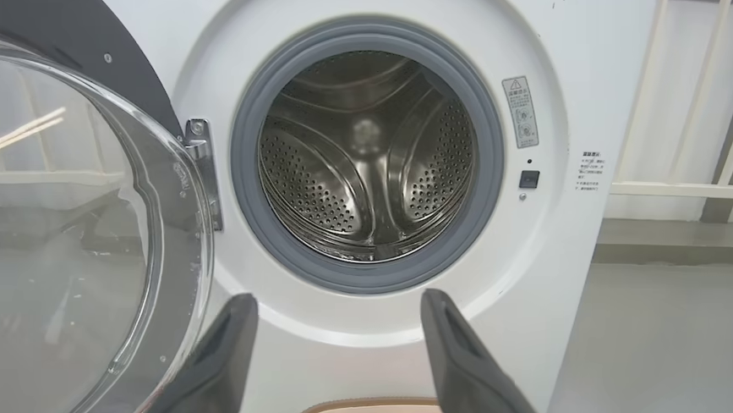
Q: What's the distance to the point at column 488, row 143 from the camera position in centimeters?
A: 51.7
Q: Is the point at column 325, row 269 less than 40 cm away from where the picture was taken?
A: no
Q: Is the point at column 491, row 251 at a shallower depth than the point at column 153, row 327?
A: no
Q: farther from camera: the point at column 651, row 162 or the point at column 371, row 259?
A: point at column 651, row 162
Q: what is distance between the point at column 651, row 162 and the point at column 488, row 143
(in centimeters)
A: 136.5
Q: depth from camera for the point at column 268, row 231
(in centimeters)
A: 55.4
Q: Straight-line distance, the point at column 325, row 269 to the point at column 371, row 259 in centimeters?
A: 7.6
